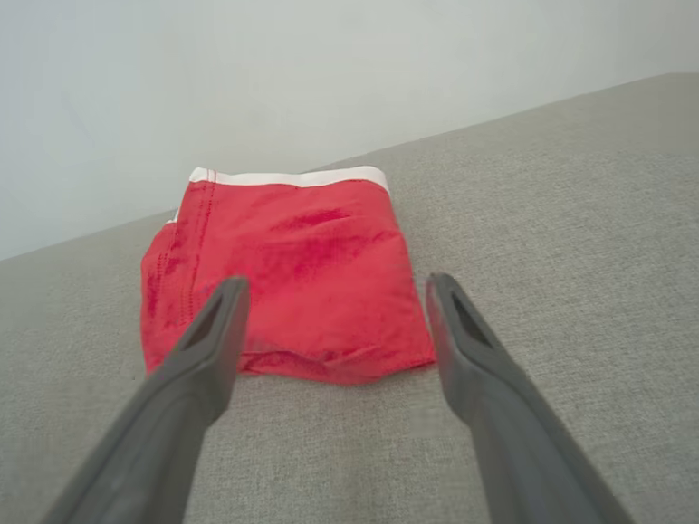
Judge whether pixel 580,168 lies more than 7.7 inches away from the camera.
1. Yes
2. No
1
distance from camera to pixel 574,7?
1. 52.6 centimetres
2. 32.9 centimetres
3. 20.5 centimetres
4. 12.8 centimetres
1
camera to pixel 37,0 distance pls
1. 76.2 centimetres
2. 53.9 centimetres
2
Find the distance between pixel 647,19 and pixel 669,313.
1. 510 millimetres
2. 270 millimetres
1
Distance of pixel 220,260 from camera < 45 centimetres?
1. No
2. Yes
2
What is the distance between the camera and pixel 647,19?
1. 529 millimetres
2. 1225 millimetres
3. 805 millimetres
1
